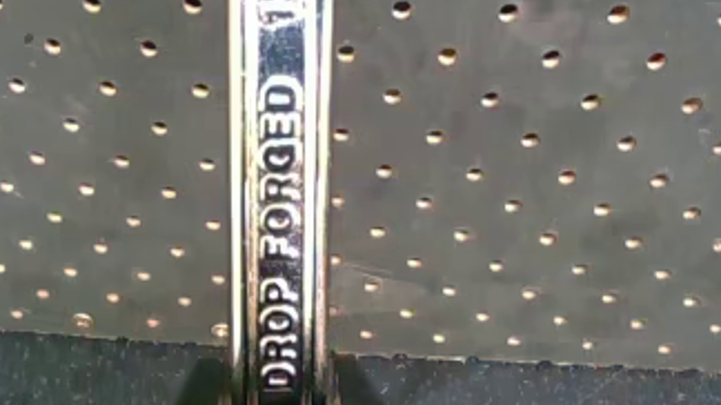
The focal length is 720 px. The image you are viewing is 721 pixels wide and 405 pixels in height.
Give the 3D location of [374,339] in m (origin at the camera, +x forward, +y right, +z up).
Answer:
(0.276, 0.004, -0.050)

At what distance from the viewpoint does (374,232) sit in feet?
0.779

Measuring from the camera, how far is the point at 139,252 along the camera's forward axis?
241 millimetres

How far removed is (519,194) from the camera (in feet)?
0.737

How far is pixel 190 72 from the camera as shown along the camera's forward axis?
191 millimetres

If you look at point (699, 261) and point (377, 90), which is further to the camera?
point (699, 261)

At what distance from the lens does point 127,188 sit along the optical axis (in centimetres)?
22.1

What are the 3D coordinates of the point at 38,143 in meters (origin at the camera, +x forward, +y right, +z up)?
(0.207, -0.098, 0.018)

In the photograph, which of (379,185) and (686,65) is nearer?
(686,65)

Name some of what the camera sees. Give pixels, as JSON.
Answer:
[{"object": "wrench", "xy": [283, 139]}]

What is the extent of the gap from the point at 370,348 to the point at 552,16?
0.480 feet

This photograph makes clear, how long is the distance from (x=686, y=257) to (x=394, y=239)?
0.091m

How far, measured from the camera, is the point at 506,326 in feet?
0.885

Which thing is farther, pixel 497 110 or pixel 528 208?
pixel 528 208

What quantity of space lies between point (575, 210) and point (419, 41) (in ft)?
0.255

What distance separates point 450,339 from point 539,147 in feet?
0.305

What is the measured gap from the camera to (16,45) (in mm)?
183

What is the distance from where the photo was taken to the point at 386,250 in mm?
243
